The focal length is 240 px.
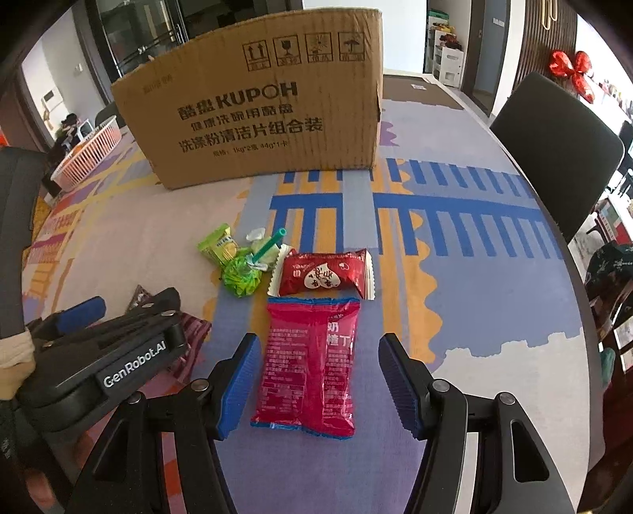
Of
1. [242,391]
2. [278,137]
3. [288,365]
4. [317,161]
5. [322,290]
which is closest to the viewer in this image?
[242,391]

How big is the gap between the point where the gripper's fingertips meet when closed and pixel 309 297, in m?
0.03

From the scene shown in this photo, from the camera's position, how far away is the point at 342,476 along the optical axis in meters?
0.10

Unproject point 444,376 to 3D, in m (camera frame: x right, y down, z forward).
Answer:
(0.074, 0.062, 0.122)

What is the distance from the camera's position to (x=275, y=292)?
0.15 metres

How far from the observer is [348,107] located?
0.500ft

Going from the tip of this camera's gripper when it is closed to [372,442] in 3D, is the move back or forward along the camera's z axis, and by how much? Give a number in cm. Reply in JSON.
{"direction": "back", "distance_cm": 2.0}

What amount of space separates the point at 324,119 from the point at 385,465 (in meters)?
0.24

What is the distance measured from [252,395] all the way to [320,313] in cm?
6.5

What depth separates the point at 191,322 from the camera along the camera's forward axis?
14.5 centimetres

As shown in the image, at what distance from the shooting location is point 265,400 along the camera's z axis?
114mm

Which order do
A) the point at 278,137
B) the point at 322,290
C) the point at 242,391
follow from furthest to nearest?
the point at 278,137 > the point at 322,290 > the point at 242,391

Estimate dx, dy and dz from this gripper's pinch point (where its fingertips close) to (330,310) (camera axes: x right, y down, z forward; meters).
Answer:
(0.005, -0.015, 0.008)

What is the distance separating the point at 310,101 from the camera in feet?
0.49

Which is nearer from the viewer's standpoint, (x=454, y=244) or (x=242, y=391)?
(x=242, y=391)

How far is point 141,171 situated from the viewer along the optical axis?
0.924 feet

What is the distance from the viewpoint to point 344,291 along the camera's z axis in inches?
5.95

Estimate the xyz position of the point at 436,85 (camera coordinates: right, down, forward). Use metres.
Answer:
(0.248, -0.400, 0.364)

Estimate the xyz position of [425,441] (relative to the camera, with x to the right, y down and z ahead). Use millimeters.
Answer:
(60, 97, 105)

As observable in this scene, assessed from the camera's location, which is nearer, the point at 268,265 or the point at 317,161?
the point at 268,265

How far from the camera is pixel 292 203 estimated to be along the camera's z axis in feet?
0.65

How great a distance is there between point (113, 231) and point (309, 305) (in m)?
0.27

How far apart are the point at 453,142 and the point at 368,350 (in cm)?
26.7

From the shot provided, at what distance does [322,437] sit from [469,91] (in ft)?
12.30

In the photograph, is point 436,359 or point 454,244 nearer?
point 436,359

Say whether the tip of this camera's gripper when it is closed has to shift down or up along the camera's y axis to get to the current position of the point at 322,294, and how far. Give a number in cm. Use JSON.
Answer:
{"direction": "up", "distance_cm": 2.3}

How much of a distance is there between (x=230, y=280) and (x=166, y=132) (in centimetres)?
15.7
